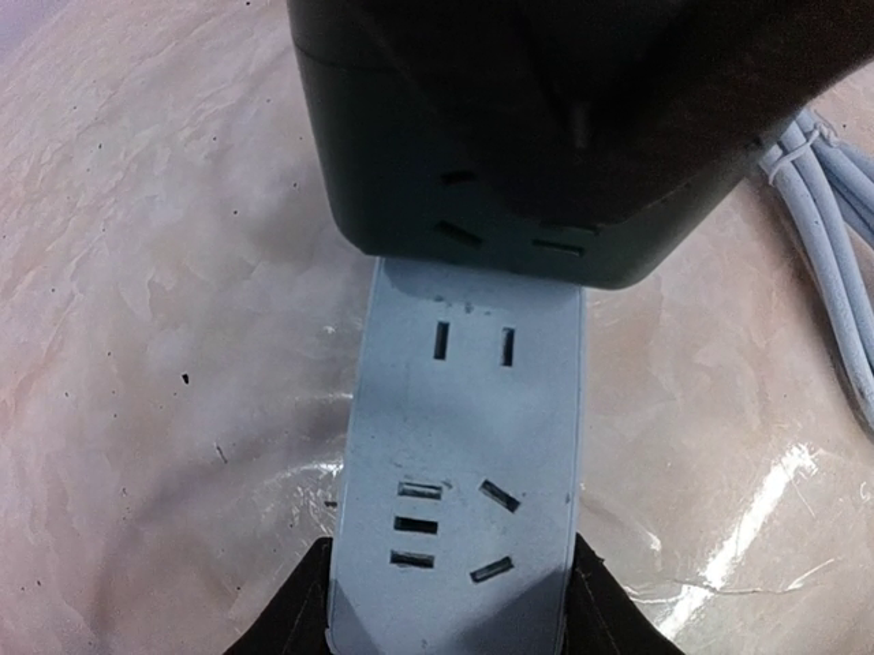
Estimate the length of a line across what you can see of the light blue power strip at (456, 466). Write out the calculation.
True span ≈ 4.3 cm
Edge pixels: (346, 454), (578, 481)
Span in the image = √((578 - 346)² + (481 - 454)²) = 234 px
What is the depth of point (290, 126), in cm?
15.5
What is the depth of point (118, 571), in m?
0.107
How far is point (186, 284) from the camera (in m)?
0.136
